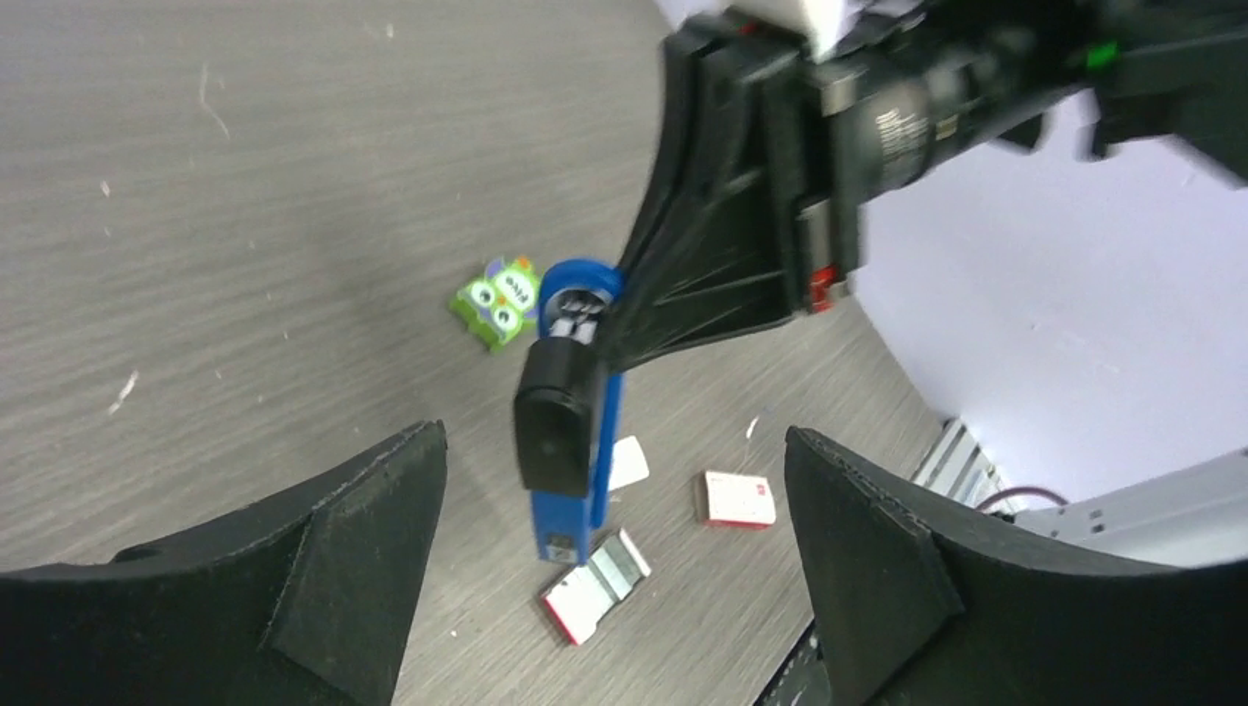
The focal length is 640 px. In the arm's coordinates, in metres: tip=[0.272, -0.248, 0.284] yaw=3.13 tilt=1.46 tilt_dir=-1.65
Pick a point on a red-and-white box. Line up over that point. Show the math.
Red-and-white box: at (739, 493)
Where the gripper would land: (355, 614)
Error right in the image ≈ 0.265 m
Error up in the image ≈ 0.114 m
Image right, in the arm's axes = (cos(yaw), sin(yaw)) = (cos(3.13), sin(3.13)) = (-1.000, 0.012)
Image up, in the arm's axes = (-sin(yaw), cos(yaw)) = (-0.012, -1.000)
Move = error right × image right + error up × image up = 0.265 × (-1.000, 0.012) + 0.114 × (-0.012, -1.000) = (-0.266, -0.111) m
New position = tip + move = (0.272, -0.248) + (-0.266, -0.111) = (0.006, -0.359) m
Length of the move = √((-0.266)² + (-0.111)²) = 0.288 m
Lined up to begin with (within 0.02 m)? 0.288 ≥ 0.02, so no
